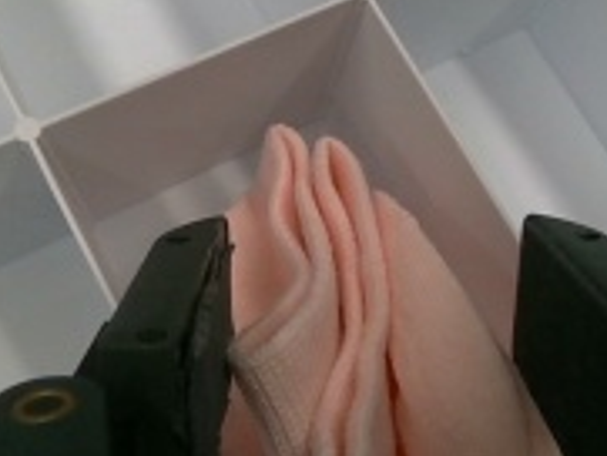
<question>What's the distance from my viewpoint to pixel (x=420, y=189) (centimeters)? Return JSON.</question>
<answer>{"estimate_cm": 13.0}</answer>
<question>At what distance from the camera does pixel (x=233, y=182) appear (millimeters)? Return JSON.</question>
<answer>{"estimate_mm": 162}</answer>
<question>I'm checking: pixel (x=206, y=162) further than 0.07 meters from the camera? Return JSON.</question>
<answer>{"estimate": true}</answer>
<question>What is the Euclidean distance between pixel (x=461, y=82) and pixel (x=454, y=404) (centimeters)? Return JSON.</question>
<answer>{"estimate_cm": 10.5}</answer>
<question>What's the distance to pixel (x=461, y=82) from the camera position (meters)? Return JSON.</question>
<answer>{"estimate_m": 0.175}</answer>
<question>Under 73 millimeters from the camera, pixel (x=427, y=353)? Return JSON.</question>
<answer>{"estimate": false}</answer>
